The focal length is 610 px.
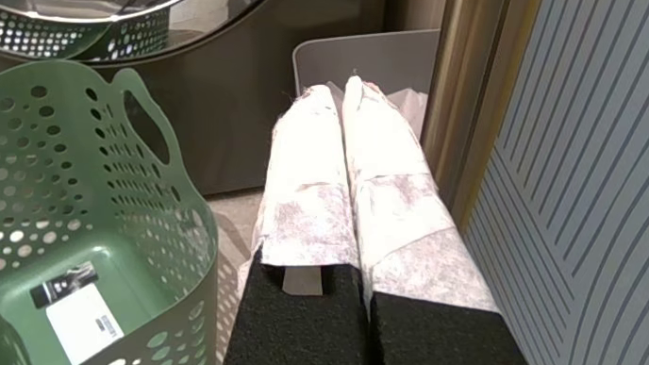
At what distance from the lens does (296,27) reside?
2.445ft

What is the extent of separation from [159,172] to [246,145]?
26.3 centimetres

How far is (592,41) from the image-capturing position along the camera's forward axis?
307 mm

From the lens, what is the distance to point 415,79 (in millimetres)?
788

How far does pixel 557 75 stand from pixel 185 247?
45.6cm

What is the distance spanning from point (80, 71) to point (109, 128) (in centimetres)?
7.7

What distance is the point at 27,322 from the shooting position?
0.806 m

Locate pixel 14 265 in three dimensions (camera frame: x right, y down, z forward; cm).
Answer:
(-42.6, 11.4, 82.4)

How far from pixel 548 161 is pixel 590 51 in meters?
0.080

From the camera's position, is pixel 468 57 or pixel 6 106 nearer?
pixel 468 57

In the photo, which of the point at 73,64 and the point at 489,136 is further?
the point at 73,64

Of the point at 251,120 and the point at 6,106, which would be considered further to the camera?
the point at 251,120

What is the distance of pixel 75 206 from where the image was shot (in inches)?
32.86

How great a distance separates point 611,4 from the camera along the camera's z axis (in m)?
0.287

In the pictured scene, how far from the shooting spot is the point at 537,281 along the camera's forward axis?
15.91 inches

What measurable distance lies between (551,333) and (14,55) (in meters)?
0.616

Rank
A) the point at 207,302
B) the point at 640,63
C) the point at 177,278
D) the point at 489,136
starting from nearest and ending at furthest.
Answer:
1. the point at 640,63
2. the point at 489,136
3. the point at 207,302
4. the point at 177,278

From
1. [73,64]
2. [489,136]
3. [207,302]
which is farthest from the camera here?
[73,64]

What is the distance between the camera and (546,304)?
397 millimetres

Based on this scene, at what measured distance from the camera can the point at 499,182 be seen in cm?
43.8

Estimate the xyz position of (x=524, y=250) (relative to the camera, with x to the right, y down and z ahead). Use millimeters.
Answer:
(131, 44, 416)

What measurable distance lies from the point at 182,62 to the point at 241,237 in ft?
0.935

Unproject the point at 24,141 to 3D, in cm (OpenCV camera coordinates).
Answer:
(-37.3, -5.1, 73.3)
